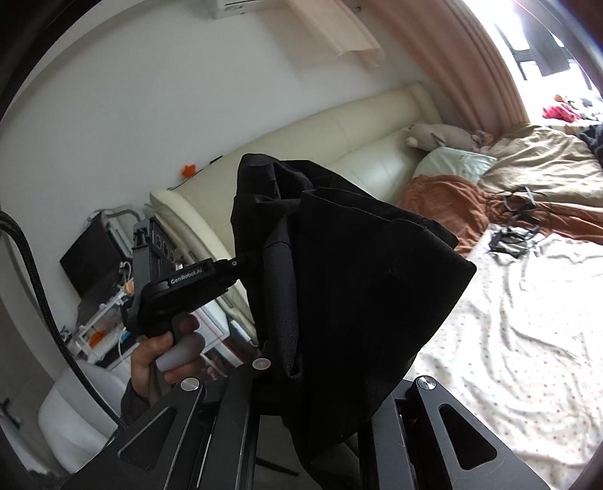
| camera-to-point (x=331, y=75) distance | 103.8 centimetres |
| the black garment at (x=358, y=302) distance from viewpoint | 7.2 centimetres |
